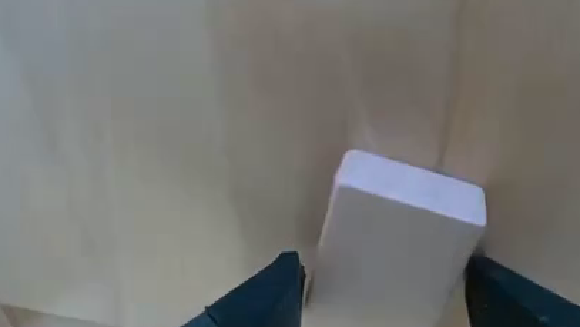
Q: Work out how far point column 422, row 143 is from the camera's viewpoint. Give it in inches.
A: About 3.7 in.
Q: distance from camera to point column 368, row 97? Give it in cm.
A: About 9.3 cm.
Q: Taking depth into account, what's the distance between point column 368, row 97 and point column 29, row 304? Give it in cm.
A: About 13.6 cm.
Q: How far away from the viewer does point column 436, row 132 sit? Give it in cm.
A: About 9.2 cm.
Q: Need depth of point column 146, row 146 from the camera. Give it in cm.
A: About 11.5 cm.
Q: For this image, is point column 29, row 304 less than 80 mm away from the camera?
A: No.
